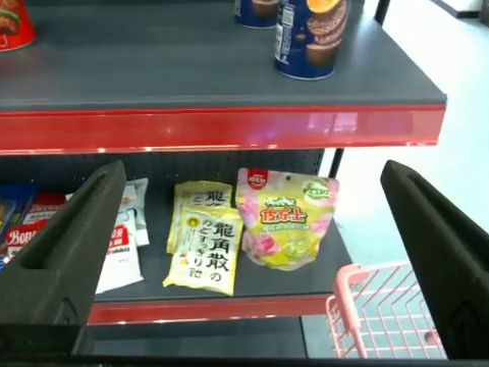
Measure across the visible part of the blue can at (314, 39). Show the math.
Actual span: about 6.5 cm
Opposite edges: (276, 39), (341, 39)
Span in pixels = 341 - 276 = 65 px
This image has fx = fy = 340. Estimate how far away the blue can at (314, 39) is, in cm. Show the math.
Depth = focal length * actual span / span in pixels = 340 * 6.5 / 65 = 34.0 cm
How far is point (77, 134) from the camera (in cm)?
32.6
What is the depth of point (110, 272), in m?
0.647
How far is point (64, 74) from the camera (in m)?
0.363
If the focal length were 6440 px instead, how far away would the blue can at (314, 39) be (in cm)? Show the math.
Depth = focal length * actual span / span in pixels = 6440 * 6.5 / 65 = 644.0 cm
